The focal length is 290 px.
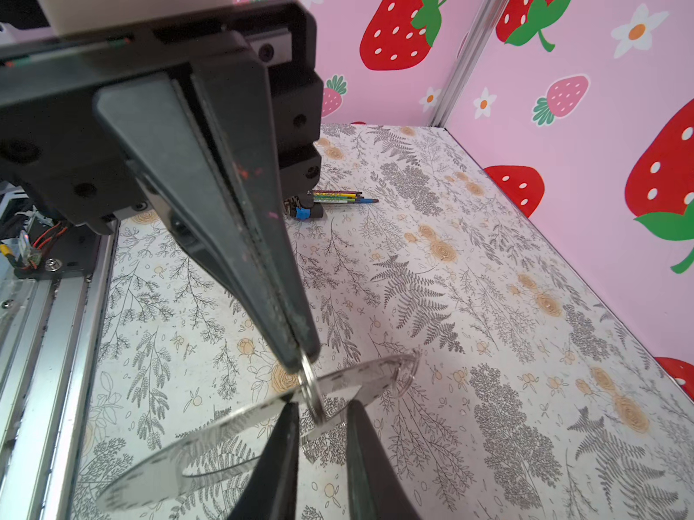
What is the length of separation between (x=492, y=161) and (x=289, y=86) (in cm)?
71.3

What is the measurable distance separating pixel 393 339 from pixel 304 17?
0.328m

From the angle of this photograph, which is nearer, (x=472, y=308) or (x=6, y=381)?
(x=6, y=381)

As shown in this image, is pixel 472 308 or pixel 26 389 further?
pixel 472 308

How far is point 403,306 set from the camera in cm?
40.3

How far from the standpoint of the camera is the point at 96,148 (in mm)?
78

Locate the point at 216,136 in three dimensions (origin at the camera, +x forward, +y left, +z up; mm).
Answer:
(73, 35, 30)

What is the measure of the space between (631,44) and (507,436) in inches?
22.61

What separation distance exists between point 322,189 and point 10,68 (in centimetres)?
45.5

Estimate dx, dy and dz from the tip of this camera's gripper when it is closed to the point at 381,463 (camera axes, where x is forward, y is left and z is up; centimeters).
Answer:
(-2.5, -1.7, 0.4)

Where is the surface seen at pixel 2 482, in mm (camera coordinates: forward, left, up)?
(205, 264, -161)

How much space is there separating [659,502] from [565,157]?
0.484 meters

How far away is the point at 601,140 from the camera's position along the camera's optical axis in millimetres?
525

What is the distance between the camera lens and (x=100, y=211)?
10.3cm

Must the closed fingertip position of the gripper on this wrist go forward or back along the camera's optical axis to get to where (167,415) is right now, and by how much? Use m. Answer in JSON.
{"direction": "forward", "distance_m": 0.164}

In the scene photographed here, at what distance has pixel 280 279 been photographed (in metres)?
0.073

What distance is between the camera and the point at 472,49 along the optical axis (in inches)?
27.45

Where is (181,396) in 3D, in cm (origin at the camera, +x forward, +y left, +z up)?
(27.0, 16.0, -12.3)

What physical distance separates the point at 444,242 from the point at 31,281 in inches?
21.78

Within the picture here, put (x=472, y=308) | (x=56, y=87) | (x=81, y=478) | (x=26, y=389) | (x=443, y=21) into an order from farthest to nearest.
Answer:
1. (x=443, y=21)
2. (x=472, y=308)
3. (x=26, y=389)
4. (x=81, y=478)
5. (x=56, y=87)

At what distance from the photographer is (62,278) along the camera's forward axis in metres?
0.302

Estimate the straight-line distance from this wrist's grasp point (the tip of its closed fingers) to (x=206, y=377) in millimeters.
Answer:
242

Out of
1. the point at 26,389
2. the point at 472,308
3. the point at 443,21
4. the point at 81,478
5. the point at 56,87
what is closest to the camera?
the point at 56,87

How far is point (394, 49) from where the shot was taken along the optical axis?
2.152ft

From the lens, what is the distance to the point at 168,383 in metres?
0.273

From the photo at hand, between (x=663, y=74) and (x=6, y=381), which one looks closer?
(x=6, y=381)

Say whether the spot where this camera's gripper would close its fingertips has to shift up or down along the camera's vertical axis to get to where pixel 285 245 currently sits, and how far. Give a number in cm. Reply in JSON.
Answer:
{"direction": "up", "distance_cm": 5.2}
